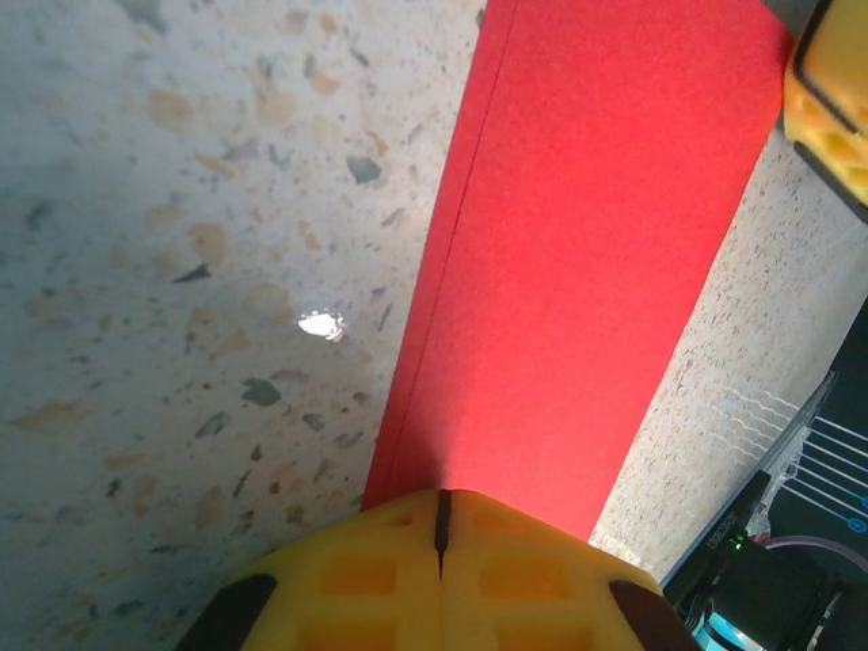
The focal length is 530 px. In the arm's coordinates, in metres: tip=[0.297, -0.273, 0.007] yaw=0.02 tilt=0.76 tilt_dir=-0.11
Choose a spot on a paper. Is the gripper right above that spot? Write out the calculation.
Paper: at (583, 258)
Where the gripper would land: (432, 511)
Gap right in the image ≈ 0.036 m
Gap up in the image ≈ 0.038 m
Image right, in the arm's axes = (cos(yaw), sin(yaw)) = (cos(0.02), sin(0.02)) = (1.000, 0.020)
Image up, in the arm's axes = (-sin(yaw), cos(yaw)) = (-0.020, 1.000)
Move = gap right × image right + gap up × image up = 0.036 × (1.000, 0.020) + 0.038 × (-0.020, 1.000) = (0.035, 0.039) m
Target = tip + move = (0.297, -0.273) + (0.035, 0.039) = (0.332, -0.234) m
Length of the move = √(0.035² + 0.039²) = 0.052 m
Lined up (within 0.02 m)? 0.052 ≥ 0.02, so no
